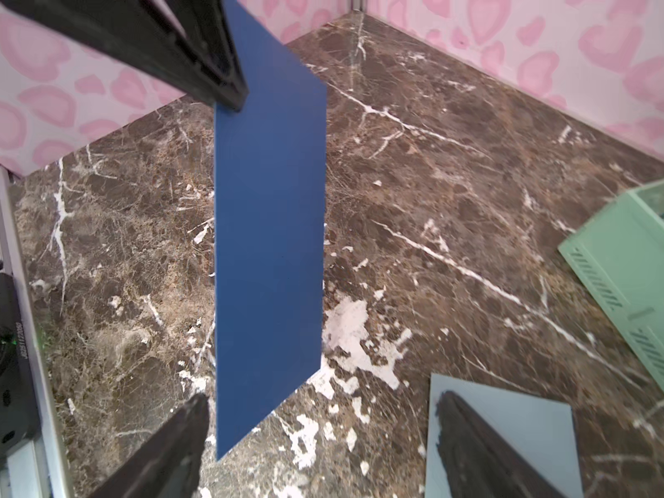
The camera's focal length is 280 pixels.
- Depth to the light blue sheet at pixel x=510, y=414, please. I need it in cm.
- 24.1 centimeters.
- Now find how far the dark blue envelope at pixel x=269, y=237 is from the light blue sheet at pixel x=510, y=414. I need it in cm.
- 24.6 centimeters.
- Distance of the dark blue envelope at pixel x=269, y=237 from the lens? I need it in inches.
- 6.5 inches.
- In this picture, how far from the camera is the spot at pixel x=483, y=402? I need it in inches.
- 9.7 inches.
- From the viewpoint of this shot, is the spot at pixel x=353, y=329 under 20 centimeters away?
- No.
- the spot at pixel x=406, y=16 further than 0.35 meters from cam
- Yes.
